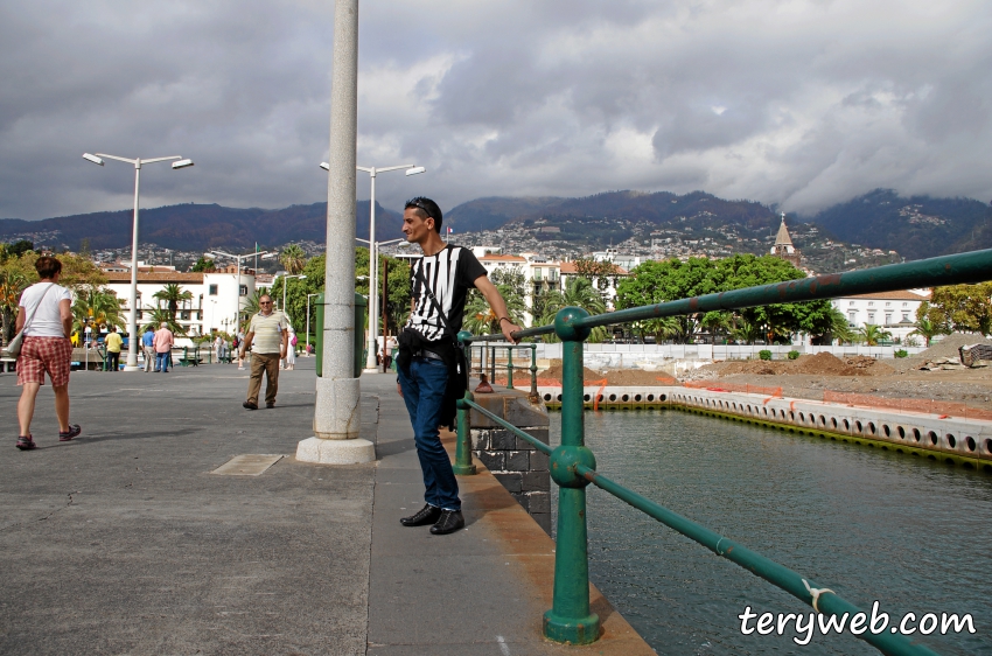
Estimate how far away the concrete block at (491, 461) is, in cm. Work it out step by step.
Edges: (474, 454), (506, 454)
Actual size ≈ 36.9 cm
Size in the image = 506 - 474 = 32 px
Focal length ≈ 780 px
Depth = focal length × actual size / size in the image = 780 × 36.9 / 32 = 899.4 cm
